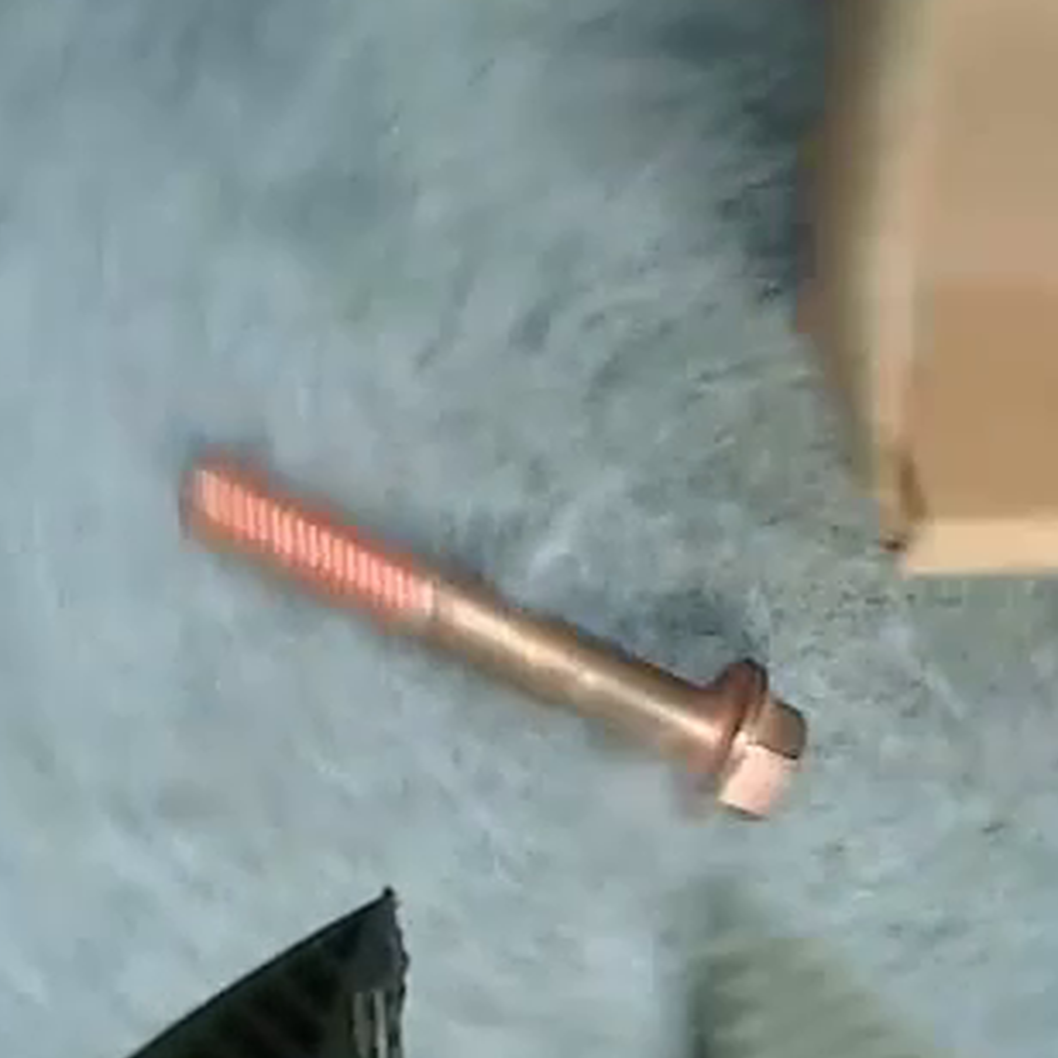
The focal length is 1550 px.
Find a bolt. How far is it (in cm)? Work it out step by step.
Position in the image: (479, 626)
Edges: (198, 461), (798, 767)
Apparent size = √((798 − 198)² + (767 − 461)²) = 674 px
True size ≈ 8.0 cm
Distance from the camera = focal length × true size / apparent size = 1550 × 8.0 / 674 = 18.4 cm
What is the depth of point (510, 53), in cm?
15.0
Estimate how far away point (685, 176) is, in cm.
15.5
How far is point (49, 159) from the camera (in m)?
0.160
